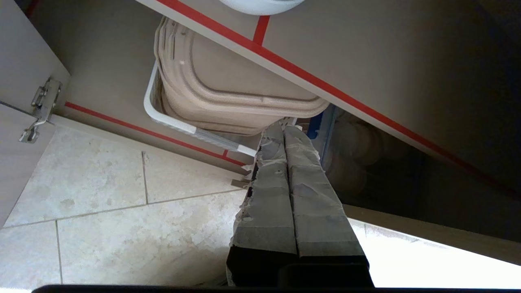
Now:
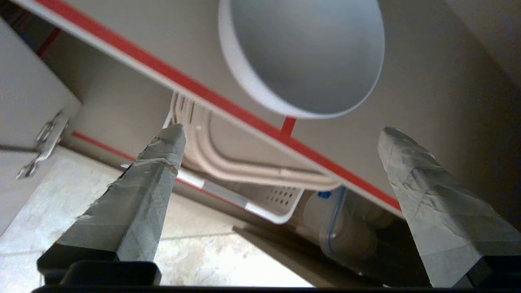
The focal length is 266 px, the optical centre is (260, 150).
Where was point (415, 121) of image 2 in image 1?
[380, 35]
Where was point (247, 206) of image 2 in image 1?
[239, 148]
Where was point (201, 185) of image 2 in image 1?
[193, 132]
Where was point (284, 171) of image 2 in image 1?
[266, 99]
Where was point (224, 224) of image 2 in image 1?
[223, 182]
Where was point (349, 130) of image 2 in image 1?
[317, 42]
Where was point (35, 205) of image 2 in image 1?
[41, 178]
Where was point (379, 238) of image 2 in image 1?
[368, 173]
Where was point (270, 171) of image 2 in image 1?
[253, 99]
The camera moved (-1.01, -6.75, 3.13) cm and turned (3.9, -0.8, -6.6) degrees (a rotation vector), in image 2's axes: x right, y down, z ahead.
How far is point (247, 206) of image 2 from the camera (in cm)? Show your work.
Same point in image 1: (239, 148)
Lens distortion: small
Corrected for the turn = (239, 148) rotated by (-3.9, 0.8, 6.6) degrees = (242, 164)
Parallax in y = 164 − 206 = -42 px
Pixels from centre = 164 − 150 = 14 px
Depth = (focal length × move down − pixels from centre × move ahead) / parallax = (266 × (-6.75) − 14 × 3.13) / (-42) = (-1795.5 − 43.82) / (-42) = -1839.32 / (-42) = 43.8 cm
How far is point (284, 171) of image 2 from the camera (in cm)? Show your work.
Same point in image 1: (266, 99)
Lens distortion: small
Corrected for the turn = (266, 99) rotated by (-3.9, 0.8, 6.6) degrees = (274, 119)
Parallax in y = 119 − 171 = -52 px
Pixels from centre = 119 − 150 = -31 px
Depth = (focal length × move down − pixels from centre × move ahead) / parallax = (266 × (-6.75) − (-31) × 3.13) / (-52) = (-1795.5 − (-97.03)) / (-52) = -1698.47 / (-52) = 32.7 cm
